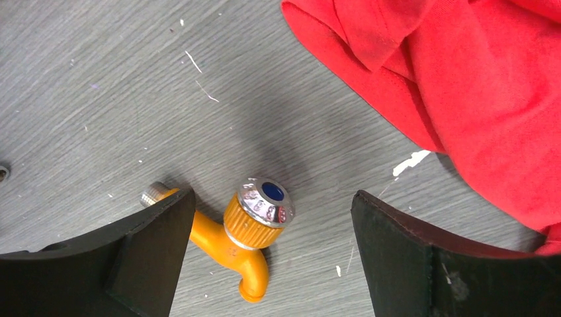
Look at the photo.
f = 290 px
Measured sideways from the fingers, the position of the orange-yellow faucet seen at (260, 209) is 0.6 centimeters to the left.
